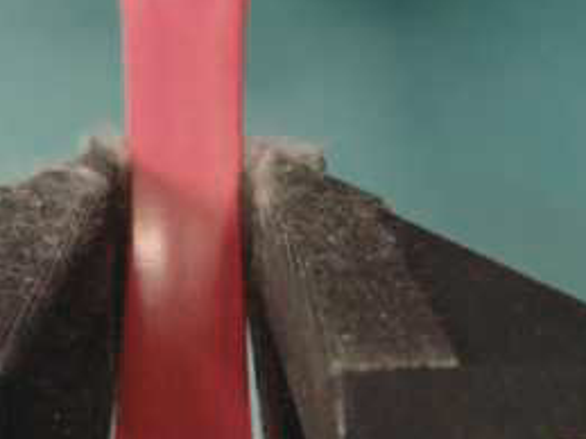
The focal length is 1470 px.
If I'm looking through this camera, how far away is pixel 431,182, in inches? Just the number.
9.5
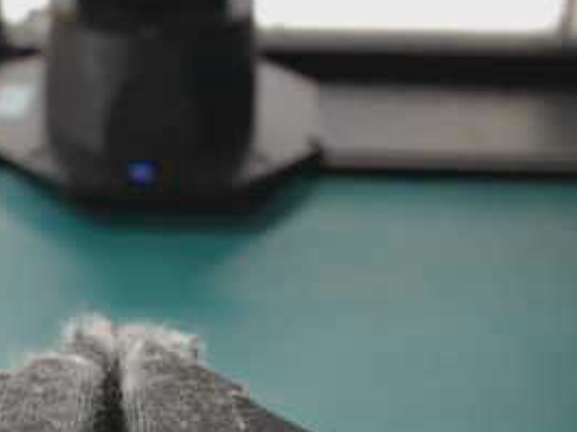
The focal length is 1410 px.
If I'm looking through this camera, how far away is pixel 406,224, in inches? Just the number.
30.2
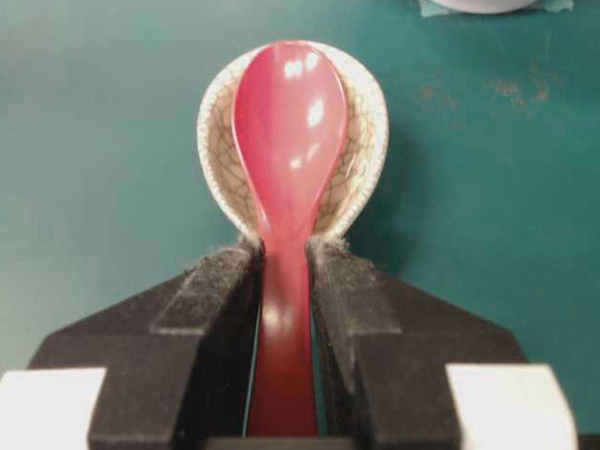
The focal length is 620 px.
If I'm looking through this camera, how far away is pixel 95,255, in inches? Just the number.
8.6
